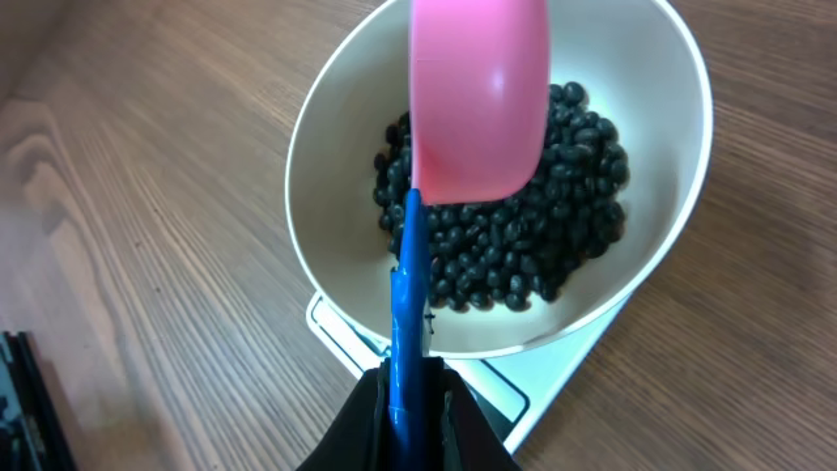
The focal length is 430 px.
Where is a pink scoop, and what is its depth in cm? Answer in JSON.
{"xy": [478, 38], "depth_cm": 10.6}
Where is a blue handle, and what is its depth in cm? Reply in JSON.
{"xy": [411, 276], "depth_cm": 8.8}
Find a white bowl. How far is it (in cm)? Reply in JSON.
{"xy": [625, 51], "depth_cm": 17.0}
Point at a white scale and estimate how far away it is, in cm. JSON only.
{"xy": [515, 386], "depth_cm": 21.0}
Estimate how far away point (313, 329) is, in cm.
27.8
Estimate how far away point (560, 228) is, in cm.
19.1
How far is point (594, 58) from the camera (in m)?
0.190
